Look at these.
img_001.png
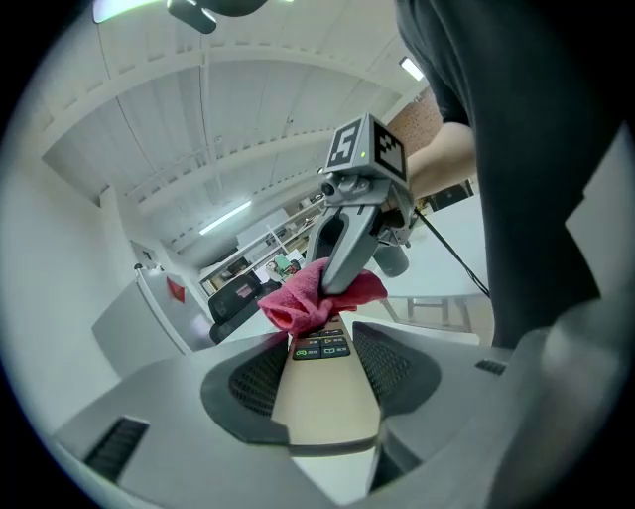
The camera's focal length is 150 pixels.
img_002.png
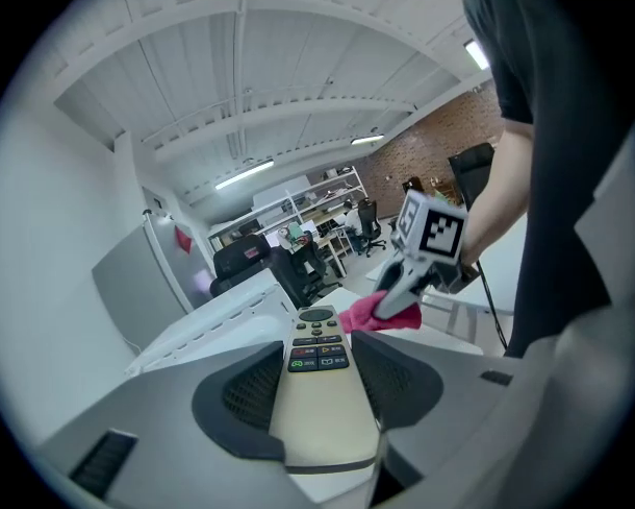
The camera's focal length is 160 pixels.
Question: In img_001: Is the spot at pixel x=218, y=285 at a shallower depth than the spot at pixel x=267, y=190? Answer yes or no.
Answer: Yes.

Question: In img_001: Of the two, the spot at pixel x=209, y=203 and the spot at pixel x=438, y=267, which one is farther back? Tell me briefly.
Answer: The spot at pixel x=209, y=203 is farther.

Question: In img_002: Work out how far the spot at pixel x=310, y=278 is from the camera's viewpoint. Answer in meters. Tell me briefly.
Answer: Roughly 2.0 m.

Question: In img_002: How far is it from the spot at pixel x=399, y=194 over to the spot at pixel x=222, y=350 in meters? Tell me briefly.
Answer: That's roughly 5.6 m.

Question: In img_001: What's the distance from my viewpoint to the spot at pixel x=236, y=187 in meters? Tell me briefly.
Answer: Depth: 2.6 m.

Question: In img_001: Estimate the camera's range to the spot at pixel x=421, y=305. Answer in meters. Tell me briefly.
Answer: The camera is 0.4 m from the spot at pixel x=421, y=305.

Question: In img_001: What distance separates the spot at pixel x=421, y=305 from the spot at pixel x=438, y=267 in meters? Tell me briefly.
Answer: It's about 0.2 m.

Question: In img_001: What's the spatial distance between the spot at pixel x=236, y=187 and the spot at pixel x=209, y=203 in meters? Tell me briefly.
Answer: Best guess: 0.6 m.

